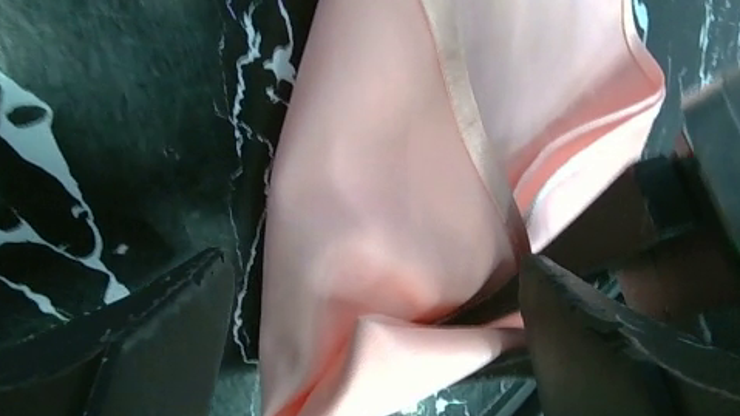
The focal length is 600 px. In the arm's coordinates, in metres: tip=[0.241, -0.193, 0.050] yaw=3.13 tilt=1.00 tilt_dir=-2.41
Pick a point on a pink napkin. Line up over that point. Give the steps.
Pink napkin: pixel (458, 98)
Where the gripper would land: (298, 238)
Gap right in the picture ≈ 0.062 m
Gap up in the picture ≈ 0.035 m
Picture right, in the arm's axes = (cos(yaw), sin(yaw)) = (cos(3.13), sin(3.13)) = (-1.000, 0.012)
Picture up, in the arm's axes = (-sin(yaw), cos(yaw)) = (-0.012, -1.000)
Move = gap right × picture right + gap up × picture up = 0.062 × (-1.000, 0.012) + 0.035 × (-0.012, -1.000) = (-0.062, -0.034) m
Goal = tip + move = (0.241, -0.193) + (-0.062, -0.034) = (0.179, -0.227) m
Length of the move = √((-0.062)² + (-0.034)²) = 0.071 m
Lined up before moving (within 0.02 m)? 0.071 ≥ 0.02, so no
